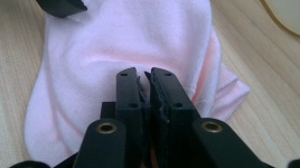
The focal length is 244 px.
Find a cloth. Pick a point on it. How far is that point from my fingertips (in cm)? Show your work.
Where the fingertips would meet: pixel (141, 90), depth ≈ 11.2 cm
Cloth: pixel (127, 32), depth ≈ 10.4 cm
Forward = object depth − fingertip depth = 10.4 − 11.2 = -0.8 cm
Right of the fingertips ≈ -0.7 cm
Down from the fingertips ≈ -2.5 cm
Straight-line distance = √(forward² + right² + down²) = √((-0.8)² + (-0.7)² + (-2.5)²) = 2.7 cm
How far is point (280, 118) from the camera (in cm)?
12.8
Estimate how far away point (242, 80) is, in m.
0.135
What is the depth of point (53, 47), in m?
0.105
